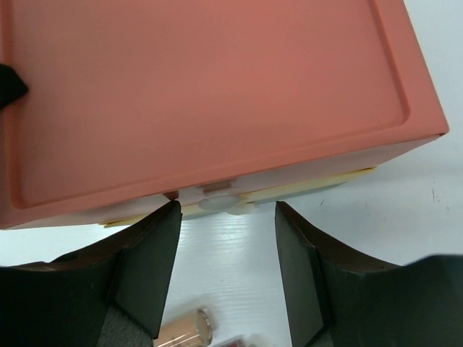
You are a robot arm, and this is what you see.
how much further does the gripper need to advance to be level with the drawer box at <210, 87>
18 millimetres
